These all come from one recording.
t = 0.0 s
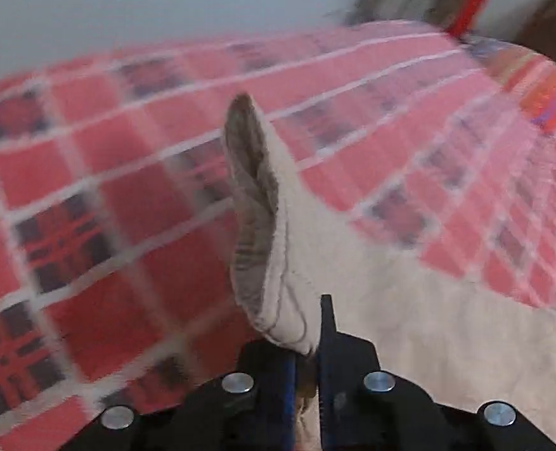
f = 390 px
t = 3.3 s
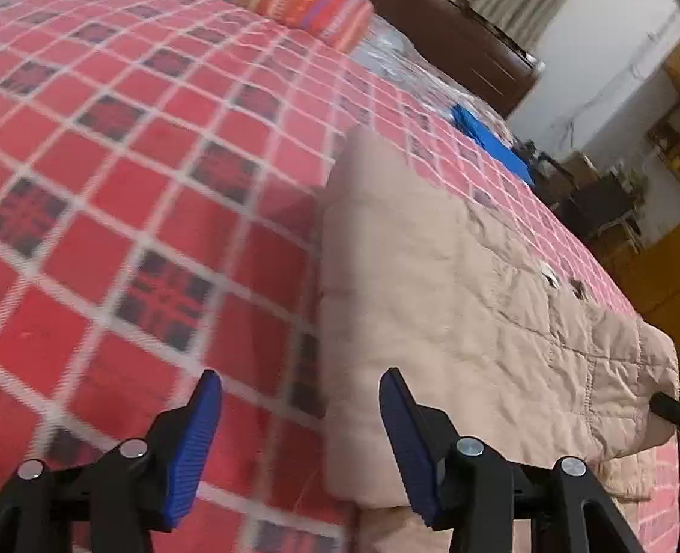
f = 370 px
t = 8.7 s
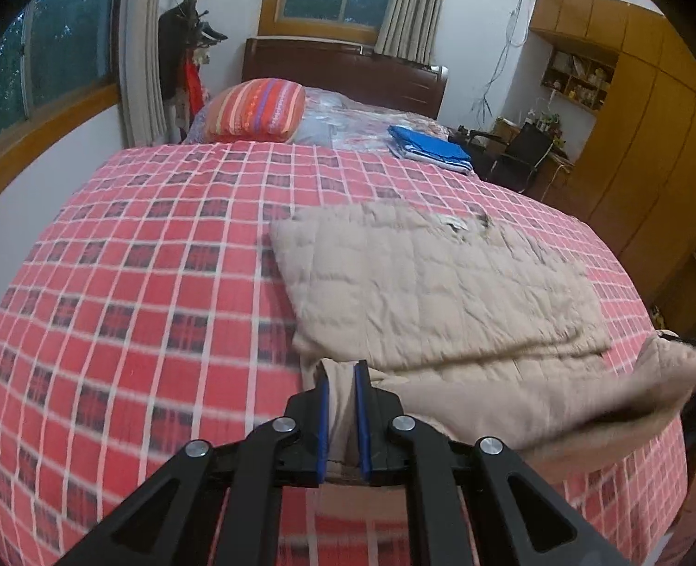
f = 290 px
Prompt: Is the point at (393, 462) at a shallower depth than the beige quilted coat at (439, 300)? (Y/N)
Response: Y

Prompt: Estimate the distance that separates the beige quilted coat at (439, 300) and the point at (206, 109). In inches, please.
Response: Straight line: 54 inches.

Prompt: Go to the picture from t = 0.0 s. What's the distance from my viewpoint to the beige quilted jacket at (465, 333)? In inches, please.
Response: About 8 inches from the camera.

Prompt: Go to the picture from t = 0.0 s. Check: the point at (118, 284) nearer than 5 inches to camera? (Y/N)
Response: N

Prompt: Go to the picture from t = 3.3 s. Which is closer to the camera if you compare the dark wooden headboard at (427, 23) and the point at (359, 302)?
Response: The point at (359, 302) is closest.

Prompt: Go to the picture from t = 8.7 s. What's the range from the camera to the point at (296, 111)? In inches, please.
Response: Maybe 46 inches.

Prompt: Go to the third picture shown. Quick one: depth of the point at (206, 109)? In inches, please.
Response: The depth is 41 inches.

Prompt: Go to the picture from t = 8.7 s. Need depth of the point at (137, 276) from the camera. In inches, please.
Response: 10 inches from the camera.

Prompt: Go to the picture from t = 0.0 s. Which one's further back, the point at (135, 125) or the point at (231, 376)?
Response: That's the point at (135, 125).

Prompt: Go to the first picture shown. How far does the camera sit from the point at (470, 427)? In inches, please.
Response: The depth is 3 inches.

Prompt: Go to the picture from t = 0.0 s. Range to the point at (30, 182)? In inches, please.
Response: Roughly 6 inches.

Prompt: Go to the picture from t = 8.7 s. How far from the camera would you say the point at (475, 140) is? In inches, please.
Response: Around 85 inches.

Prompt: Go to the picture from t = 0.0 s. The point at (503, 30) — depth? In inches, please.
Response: Close to 78 inches.

